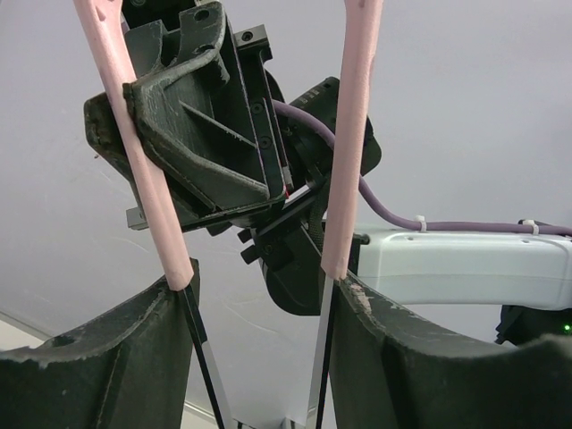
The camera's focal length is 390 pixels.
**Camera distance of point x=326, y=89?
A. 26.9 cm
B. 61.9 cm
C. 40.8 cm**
A.

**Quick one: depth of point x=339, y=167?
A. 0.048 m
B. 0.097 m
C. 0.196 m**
B.

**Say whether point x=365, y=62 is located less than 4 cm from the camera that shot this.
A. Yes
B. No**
B.

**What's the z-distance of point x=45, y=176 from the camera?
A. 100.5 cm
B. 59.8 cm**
B.

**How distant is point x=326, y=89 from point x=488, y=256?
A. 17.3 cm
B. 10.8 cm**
A.

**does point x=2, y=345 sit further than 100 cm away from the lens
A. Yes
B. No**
B.

